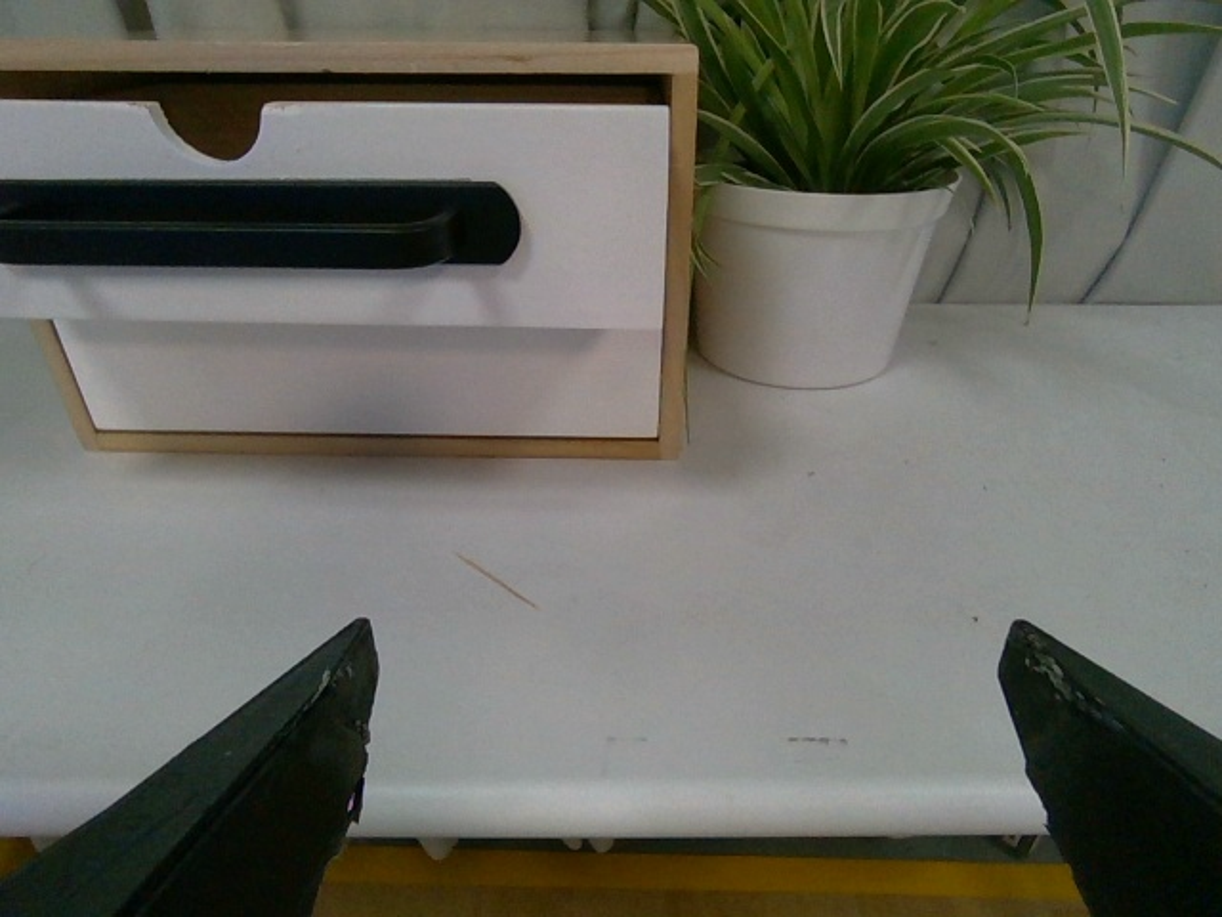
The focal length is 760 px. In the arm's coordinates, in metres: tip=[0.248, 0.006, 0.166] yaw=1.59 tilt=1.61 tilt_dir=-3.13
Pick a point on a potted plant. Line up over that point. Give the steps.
Potted plant: pixel (846, 109)
Going straight down, the gripper lands: below the picture
Gap right in the picture ≈ 0.127 m
Gap up in the picture ≈ 0.397 m
Picture right, in the arm's axes = (cos(yaw), sin(yaw)) = (cos(1.59), sin(1.59)) = (-0.019, 1.000)
Picture up, in the arm's axes = (-sin(yaw), cos(yaw)) = (-1.000, -0.019)
Move = gap right × picture right + gap up × picture up = 0.127 × (-0.019, 1.000) + 0.397 × (-1.000, -0.019) = (-0.399, 0.119) m
New position = tip + move = (0.248, 0.006) + (-0.399, 0.119) = (-0.151, 0.125) m
Length of the move = √((-0.399)² + 0.119²) = 0.416 m
Lined up before moving (within 0.02 m)? 0.416 ≥ 0.02, so no
